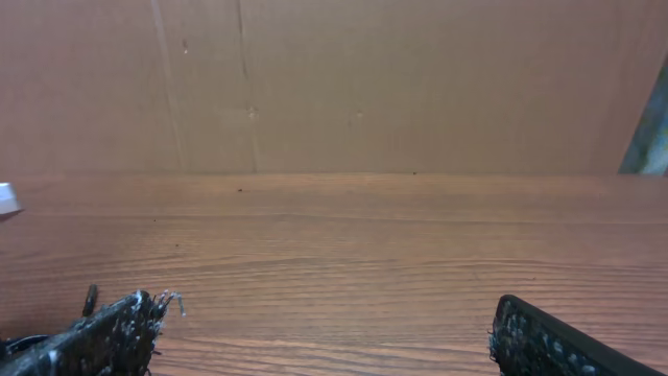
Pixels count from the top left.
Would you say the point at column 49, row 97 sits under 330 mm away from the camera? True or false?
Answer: False
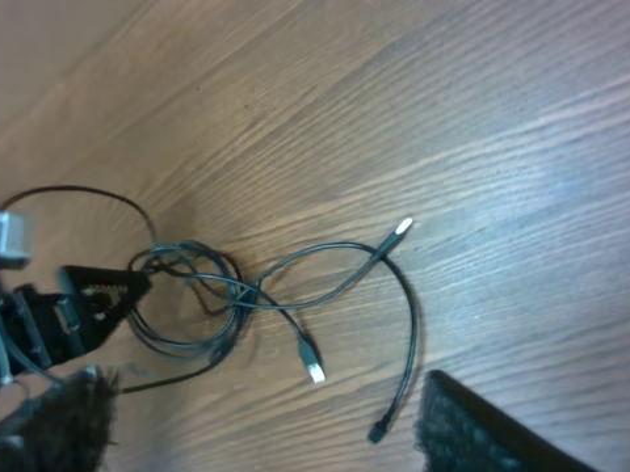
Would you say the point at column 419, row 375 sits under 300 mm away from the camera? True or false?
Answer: False
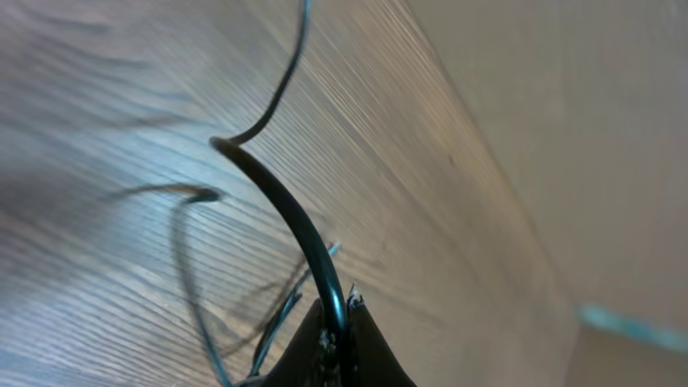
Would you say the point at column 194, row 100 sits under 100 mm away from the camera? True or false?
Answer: False
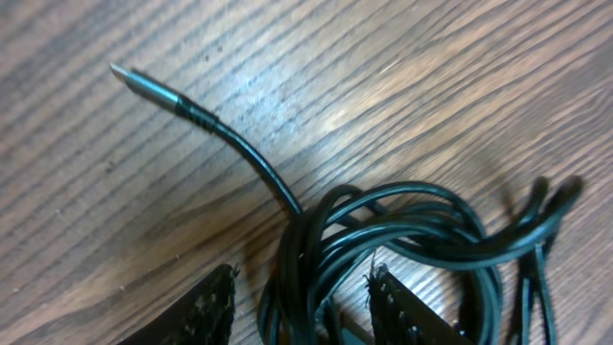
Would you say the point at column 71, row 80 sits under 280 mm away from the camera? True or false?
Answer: True
